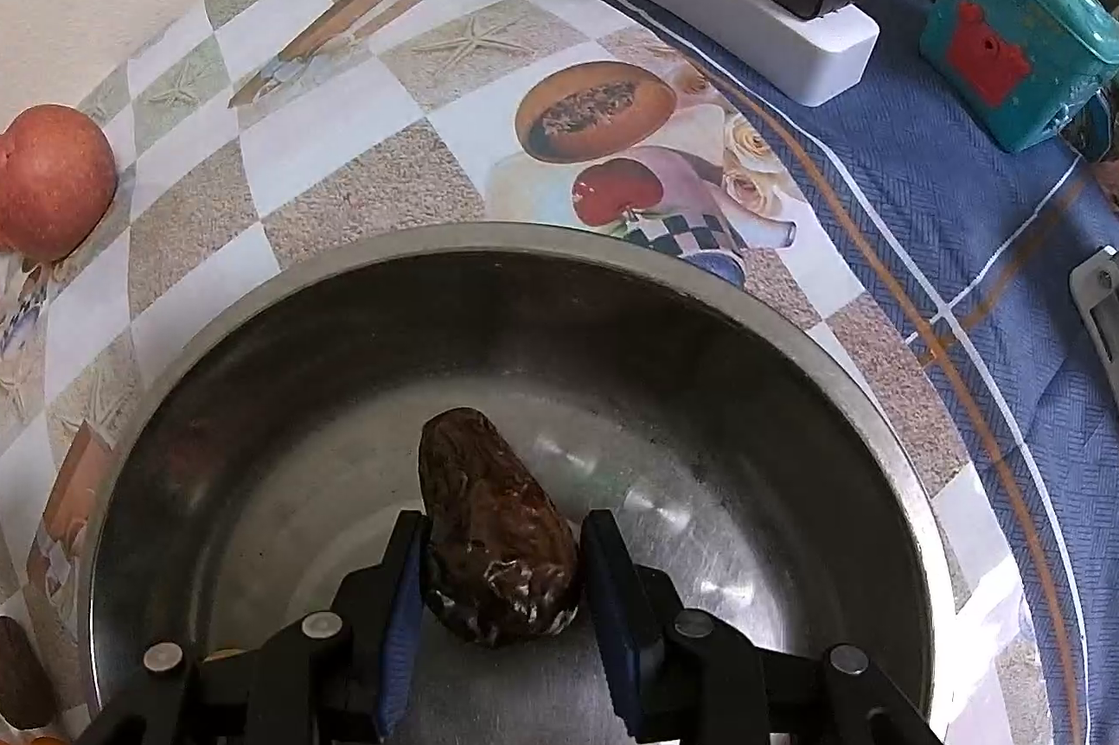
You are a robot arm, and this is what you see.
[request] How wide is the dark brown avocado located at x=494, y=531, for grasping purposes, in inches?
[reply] 1.2 in.
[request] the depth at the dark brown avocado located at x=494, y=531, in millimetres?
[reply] 103 mm.
